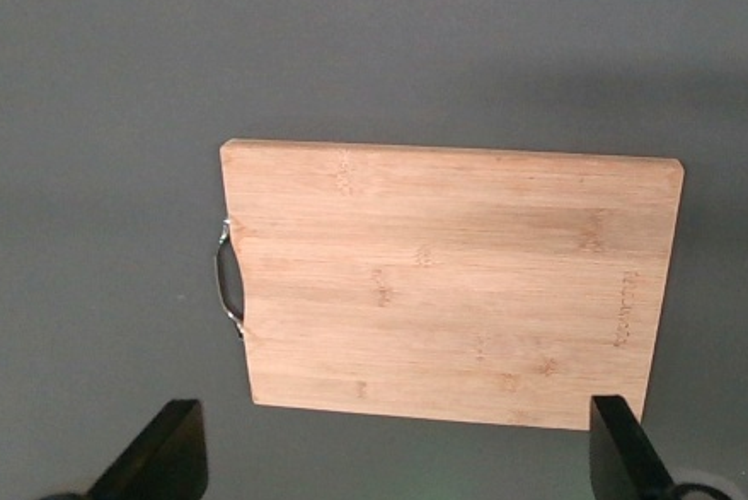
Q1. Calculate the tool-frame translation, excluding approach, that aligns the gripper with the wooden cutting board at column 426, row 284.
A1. Left: 1 millimeter / down: 39 millimeters.

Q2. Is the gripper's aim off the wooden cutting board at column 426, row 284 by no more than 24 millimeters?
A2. No.

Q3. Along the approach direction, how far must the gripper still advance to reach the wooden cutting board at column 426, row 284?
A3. About 339 millimeters.

